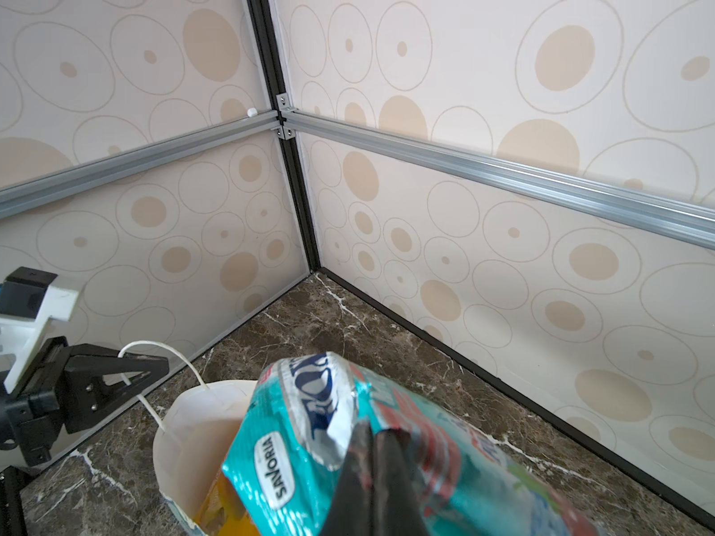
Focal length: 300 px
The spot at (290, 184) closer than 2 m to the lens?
Yes.
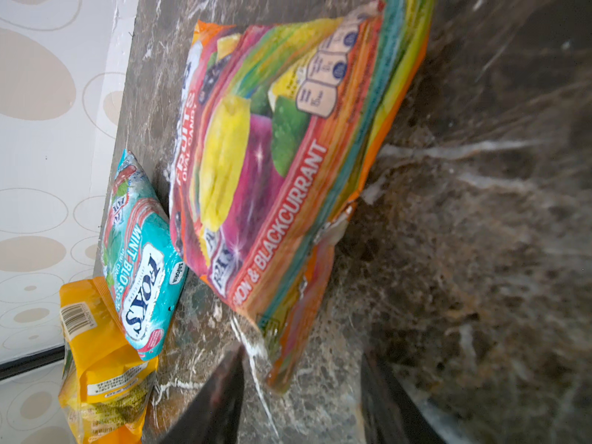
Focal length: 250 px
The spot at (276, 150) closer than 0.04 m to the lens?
No.
